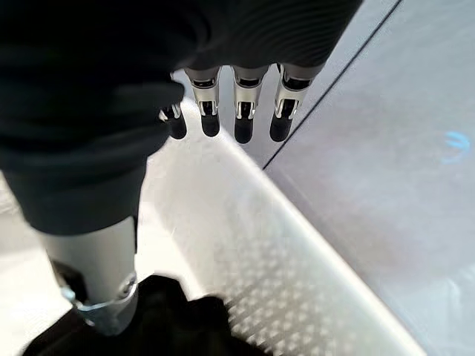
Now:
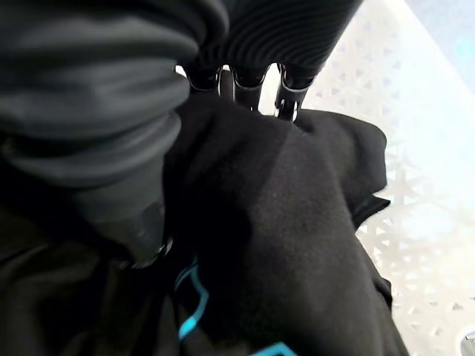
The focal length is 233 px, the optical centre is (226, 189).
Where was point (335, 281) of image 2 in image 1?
out of view
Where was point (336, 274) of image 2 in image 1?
out of view
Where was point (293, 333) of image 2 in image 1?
out of view
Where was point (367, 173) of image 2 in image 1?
out of view
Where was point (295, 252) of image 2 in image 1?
out of view
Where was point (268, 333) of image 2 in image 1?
out of view
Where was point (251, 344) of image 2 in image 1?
out of view
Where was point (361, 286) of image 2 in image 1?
out of view
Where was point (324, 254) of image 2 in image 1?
out of view
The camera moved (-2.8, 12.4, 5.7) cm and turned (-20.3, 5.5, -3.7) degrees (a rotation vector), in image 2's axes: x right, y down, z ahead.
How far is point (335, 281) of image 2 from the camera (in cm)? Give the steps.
Same point in image 1: out of view, so can't triangulate
Estimated depth ≈ 7.5 cm
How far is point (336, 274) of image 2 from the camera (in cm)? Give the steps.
Same point in image 1: out of view, so can't triangulate
Estimated depth ≈ 7.7 cm
